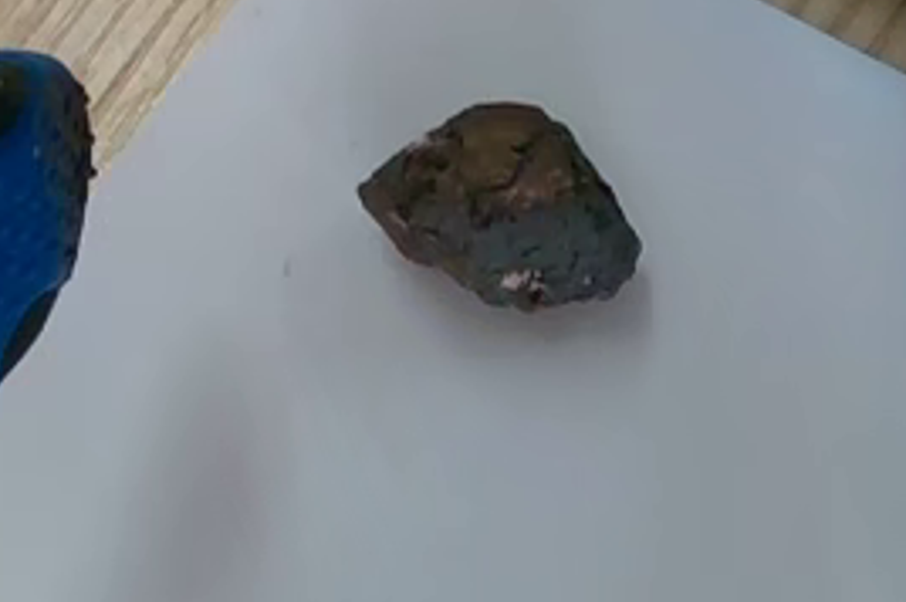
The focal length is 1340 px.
Operator: From this photo, how wide is the dark mineral? Tell me briefly.
Robot: Just about 1.8 cm.
Operator: Tell me the distance between the camera and the dark mineral. Tell me briefly.
Robot: 12.9 cm or so.
